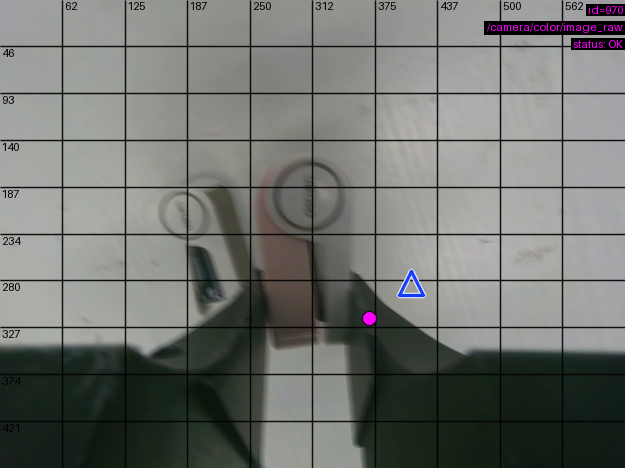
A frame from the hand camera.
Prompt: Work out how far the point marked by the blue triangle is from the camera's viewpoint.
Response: 18.9cm

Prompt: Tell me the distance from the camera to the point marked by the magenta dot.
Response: 9.9cm

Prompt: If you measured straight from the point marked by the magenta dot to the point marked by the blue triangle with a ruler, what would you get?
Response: 9.6cm

